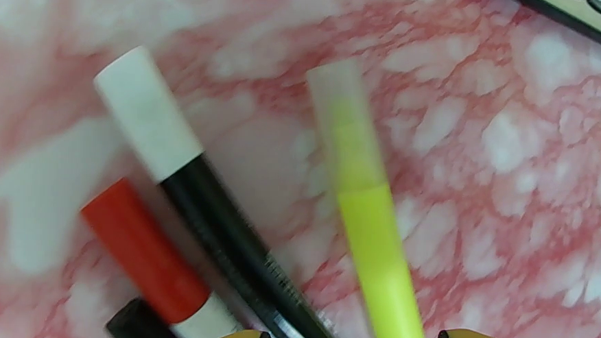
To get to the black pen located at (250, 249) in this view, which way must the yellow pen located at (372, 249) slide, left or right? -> left
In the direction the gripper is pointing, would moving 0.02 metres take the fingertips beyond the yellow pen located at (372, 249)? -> no
